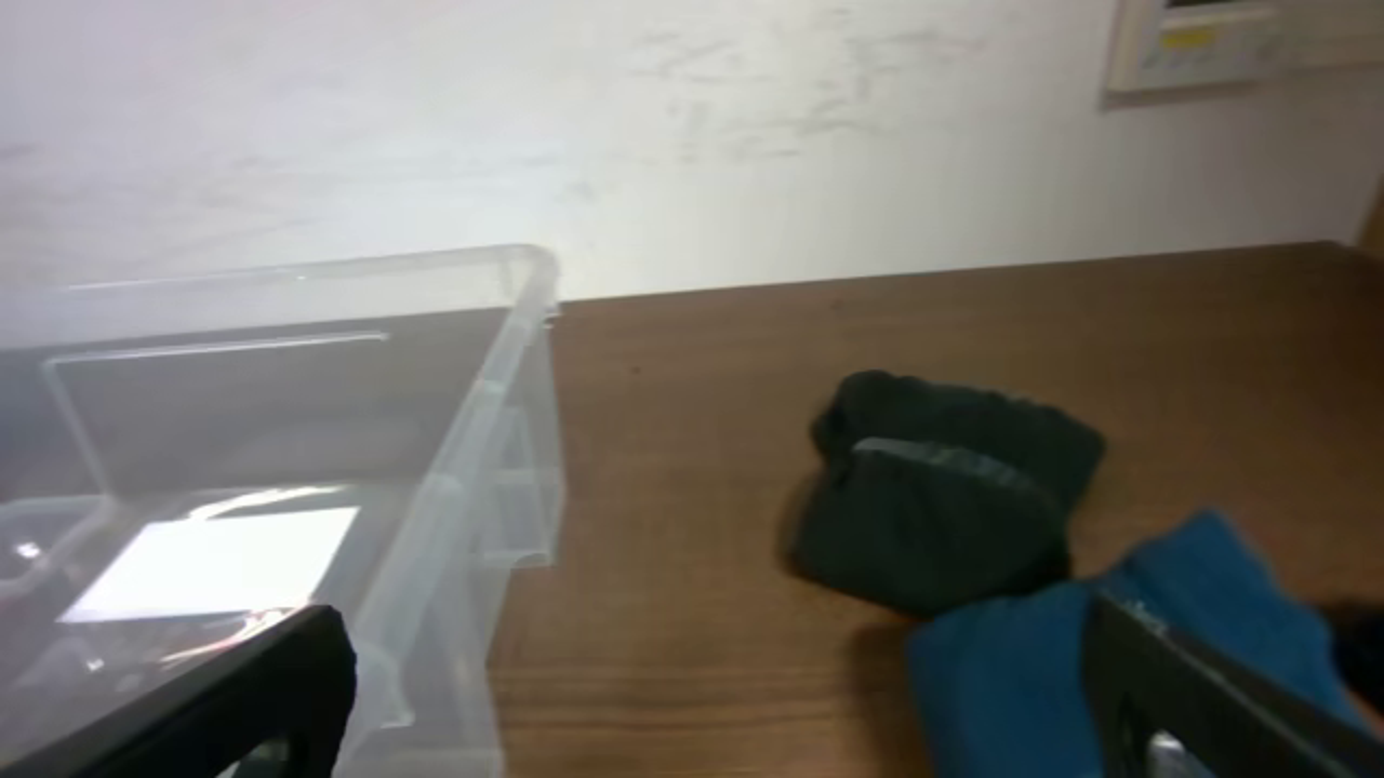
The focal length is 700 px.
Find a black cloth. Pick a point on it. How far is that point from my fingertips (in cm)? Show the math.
Where the fingertips would meet: at (684, 643), depth ~ 9.5 cm
Black cloth: at (959, 472), depth ~ 32.1 cm
Forward = object depth - fingertip depth = 32.1 - 9.5 = 22.6 cm
Right of the fingertips ~ 12.6 cm
Down from the fingertips ~ 0.5 cm
Distance = sqrt(forward**2 + right**2 + down**2) = sqrt(22.6**2 + 12.6**2 + 0.5**2) = 25.9 cm
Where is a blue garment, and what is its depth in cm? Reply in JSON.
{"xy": [997, 651], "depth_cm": 22.2}
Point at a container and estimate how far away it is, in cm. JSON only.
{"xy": [282, 452], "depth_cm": 40.4}
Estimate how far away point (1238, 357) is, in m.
0.46
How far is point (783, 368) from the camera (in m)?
0.50
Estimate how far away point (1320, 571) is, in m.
0.31
